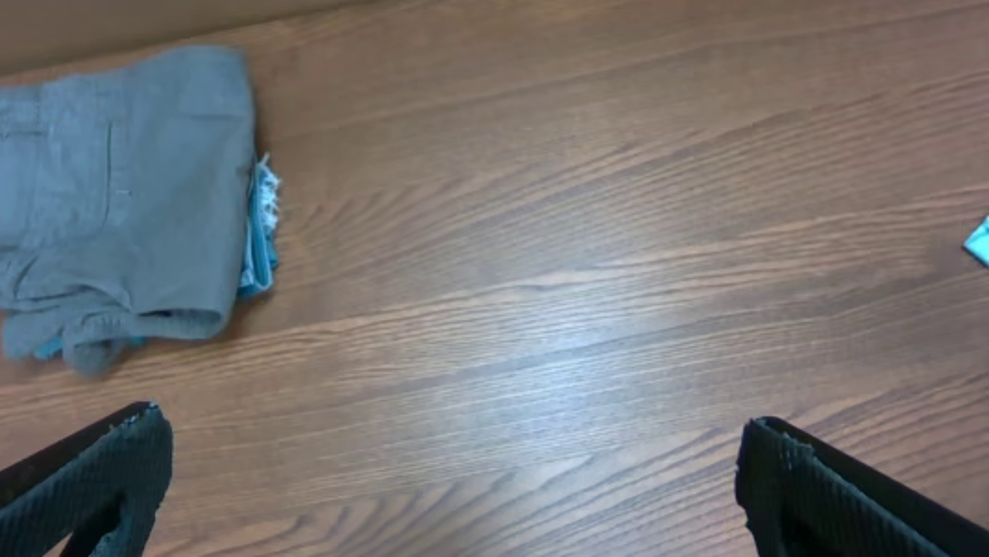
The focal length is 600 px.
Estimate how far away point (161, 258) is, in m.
0.510
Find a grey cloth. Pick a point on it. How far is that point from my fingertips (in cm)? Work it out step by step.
Where the fingertips would meet: pixel (453, 438), depth ~ 9.5 cm
Grey cloth: pixel (113, 152), depth ~ 56.5 cm
Ahead = object depth - fingertip depth = 56.5 - 9.5 = 47.0 cm
Right of the fingertips ~ -32.6 cm
Down from the fingertips ~ -10.3 cm
Total distance = sqrt(ahead**2 + right**2 + down**2) = sqrt(47.0**2 + (-32.6)**2 + (-10.3)**2) = 58.1 cm
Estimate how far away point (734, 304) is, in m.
0.551
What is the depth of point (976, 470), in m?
0.486
